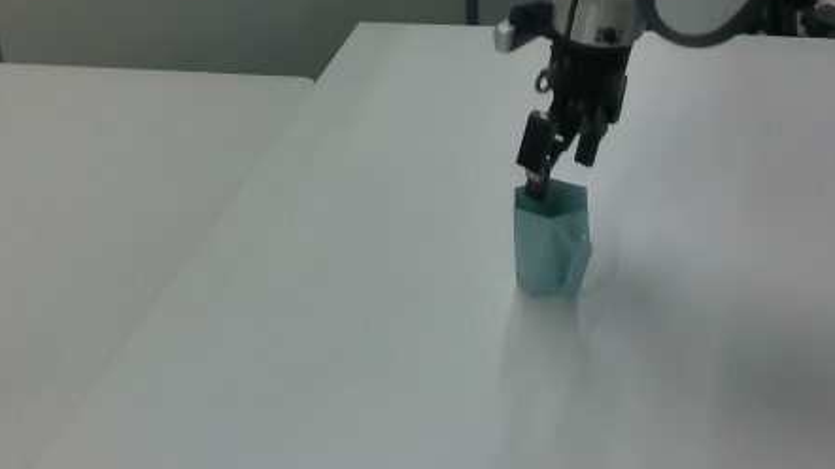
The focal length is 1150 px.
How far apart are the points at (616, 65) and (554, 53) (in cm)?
6.1
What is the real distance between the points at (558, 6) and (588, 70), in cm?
6.7
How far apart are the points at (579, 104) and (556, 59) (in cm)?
5.4
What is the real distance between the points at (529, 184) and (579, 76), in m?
0.13
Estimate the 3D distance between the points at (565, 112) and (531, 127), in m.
0.04
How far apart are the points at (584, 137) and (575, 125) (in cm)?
9.1
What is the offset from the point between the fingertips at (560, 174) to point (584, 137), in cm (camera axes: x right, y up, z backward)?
2.8, 4.2, -0.9
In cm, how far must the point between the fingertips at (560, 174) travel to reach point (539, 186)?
5.5
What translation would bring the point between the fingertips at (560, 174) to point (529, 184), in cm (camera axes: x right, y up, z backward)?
-4.0, -1.5, 3.8
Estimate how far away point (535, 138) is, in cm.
113.4
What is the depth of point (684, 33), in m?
0.95
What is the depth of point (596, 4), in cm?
105.4
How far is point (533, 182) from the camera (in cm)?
118.0
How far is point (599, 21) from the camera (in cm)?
106.2
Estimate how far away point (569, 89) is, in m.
1.12
